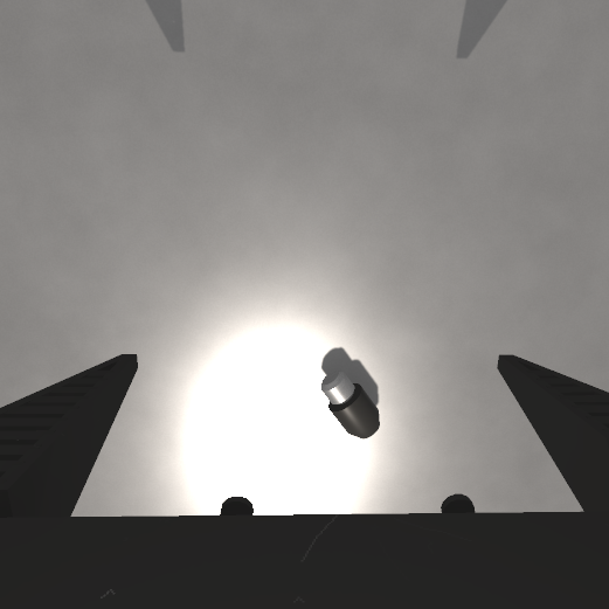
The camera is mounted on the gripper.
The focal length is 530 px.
Question: So how far away from us is the spot at 129,12 in this picture? In millimetres, please.
Answer: 226 millimetres.

Question: How far is the plug at 351,405 from where the picture was taken? In millimetres, please.
Answer: 271 millimetres.

Question: How far apart are the plug at 351,405 and the spot at 559,198 in real space, point to point? In millimetres, please.
Answer: 145 millimetres.

Question: Estimate, in the real 3D scene, the distance from the spot at 500,43 to the spot at 260,249. In millimetres, please.
Answer: 144 millimetres.

Question: how far apart the spot at 129,12 and the spot at 164,241
In millimetres, please.
Answer: 100 millimetres.

Question: the spot at 559,198 further than 200 millimetres from cam
Return a boolean.
Answer: True

Question: What is the direct line distance between the spot at 471,346 and the spot at 497,170? In millimetres, please.
Answer: 93 millimetres.

